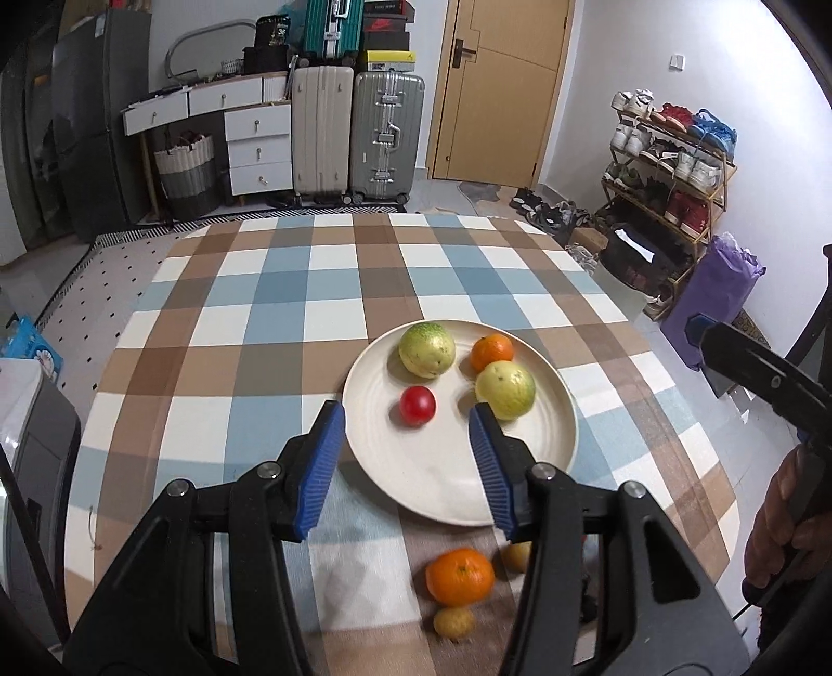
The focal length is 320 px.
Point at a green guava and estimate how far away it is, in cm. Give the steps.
Position in the image: (427, 350)
Edge pixels: (406, 329), (447, 370)
Apparent size = sqrt((447 - 406)**2 + (370 - 329)**2) = 58 px
Actual size ~ 4.9 cm
Distance from the camera = focal length * actual size / apparent size = 320 * 4.9 / 58 = 27.0 cm
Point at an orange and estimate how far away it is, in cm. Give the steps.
Position in the image: (492, 352)
Edge pixels: (468, 360), (512, 342)
Apparent size = sqrt((512 - 468)**2 + (360 - 342)**2) = 48 px
Actual size ~ 4.4 cm
Distance from the camera = focal length * actual size / apparent size = 320 * 4.4 / 48 = 29.3 cm
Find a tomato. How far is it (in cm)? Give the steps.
Position in the image: (417, 406)
Edge pixels: (412, 386), (422, 426)
Apparent size = sqrt((422 - 412)**2 + (426 - 386)**2) = 41 px
Actual size ~ 3.2 cm
Distance from the camera = focal length * actual size / apparent size = 320 * 3.2 / 41 = 25.0 cm
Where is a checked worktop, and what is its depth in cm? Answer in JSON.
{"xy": [291, 323], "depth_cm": 33.0}
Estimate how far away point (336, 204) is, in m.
1.626
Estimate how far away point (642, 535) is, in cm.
4.6
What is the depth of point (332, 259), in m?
0.428
